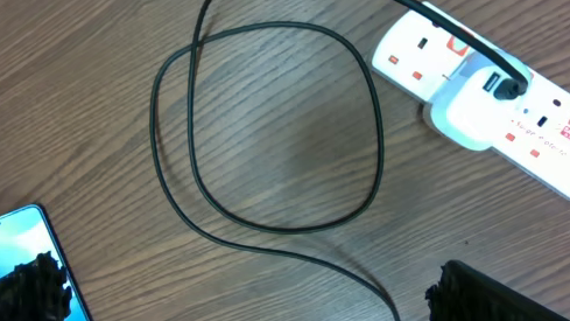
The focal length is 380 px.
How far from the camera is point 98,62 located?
338 mm

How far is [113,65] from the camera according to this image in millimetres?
338

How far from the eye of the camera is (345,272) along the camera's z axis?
355 mm

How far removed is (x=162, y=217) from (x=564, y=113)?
0.35 meters

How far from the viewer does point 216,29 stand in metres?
0.33

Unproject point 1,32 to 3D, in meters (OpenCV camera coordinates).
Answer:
(-0.276, -0.125, 0.339)

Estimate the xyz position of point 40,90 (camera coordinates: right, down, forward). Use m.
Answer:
(-0.238, -0.068, 0.346)

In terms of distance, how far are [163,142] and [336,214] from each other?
0.17 m

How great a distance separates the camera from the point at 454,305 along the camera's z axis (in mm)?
92

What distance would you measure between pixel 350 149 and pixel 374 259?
10.3cm

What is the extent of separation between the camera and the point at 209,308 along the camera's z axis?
37.2 centimetres

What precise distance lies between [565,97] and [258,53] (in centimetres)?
24.3

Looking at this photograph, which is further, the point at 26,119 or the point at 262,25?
the point at 26,119

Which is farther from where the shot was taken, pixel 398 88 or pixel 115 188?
pixel 115 188

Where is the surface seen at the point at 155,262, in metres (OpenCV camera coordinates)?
(-0.127, 0.099, 0.367)

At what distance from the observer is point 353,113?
0.33 metres

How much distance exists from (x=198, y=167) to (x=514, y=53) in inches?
11.25

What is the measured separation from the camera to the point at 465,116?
0.28m

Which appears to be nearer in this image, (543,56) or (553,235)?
(543,56)

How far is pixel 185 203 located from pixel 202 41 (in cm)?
15.1

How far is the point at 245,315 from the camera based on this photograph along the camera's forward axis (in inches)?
14.58
